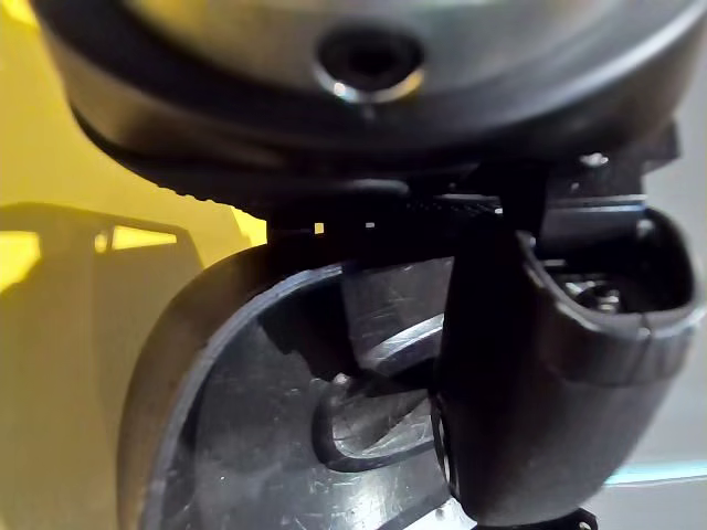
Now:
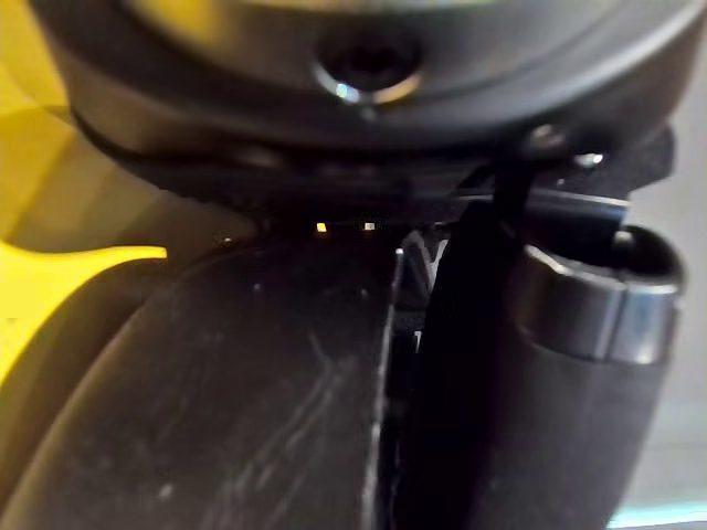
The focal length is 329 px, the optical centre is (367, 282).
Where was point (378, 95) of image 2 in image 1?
moved
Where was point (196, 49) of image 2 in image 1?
on the gripper
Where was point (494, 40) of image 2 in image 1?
on the gripper
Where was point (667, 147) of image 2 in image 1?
on the gripper
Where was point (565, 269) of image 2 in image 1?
moved
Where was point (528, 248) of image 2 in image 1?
on the gripper
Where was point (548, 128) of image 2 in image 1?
on the gripper
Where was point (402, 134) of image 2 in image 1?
on the gripper
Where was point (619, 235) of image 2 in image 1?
on the gripper
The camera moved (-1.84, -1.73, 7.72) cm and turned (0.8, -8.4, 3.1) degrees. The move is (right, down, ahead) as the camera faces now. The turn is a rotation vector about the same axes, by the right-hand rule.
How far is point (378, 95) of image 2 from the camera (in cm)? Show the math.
Match in image 1: it moved, so can't triangulate
Depth by eye: about 4.6 cm
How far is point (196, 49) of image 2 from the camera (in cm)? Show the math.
Match in image 1: it moves with the camera, so can't triangulate
Depth by eye: about 4.0 cm
